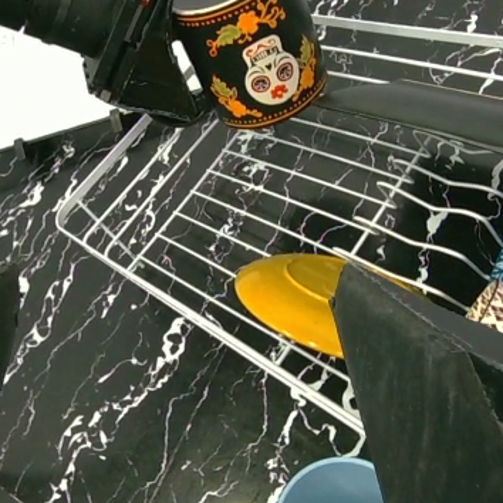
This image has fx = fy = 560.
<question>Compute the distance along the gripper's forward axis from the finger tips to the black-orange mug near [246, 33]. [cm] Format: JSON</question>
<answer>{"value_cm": 26.6}</answer>
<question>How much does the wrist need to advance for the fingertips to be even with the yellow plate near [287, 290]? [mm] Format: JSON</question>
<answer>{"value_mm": 107}</answer>
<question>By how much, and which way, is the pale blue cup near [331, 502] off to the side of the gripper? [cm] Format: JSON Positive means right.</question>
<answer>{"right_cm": 9.0}</answer>
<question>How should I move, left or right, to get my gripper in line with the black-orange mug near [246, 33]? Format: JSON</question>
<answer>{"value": "right"}</answer>
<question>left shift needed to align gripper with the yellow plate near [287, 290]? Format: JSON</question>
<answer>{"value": false}</answer>
